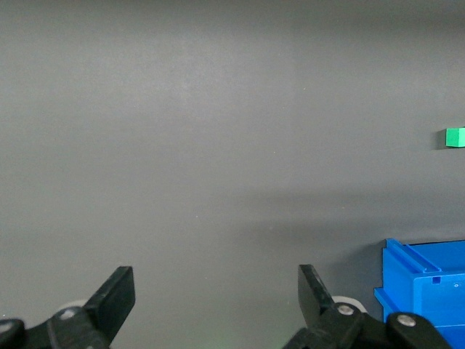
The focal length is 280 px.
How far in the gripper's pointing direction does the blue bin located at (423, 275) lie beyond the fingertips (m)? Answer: 0.282
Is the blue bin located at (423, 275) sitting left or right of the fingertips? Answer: right
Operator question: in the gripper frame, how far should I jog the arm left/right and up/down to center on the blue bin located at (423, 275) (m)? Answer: right 0.319, down 0.123
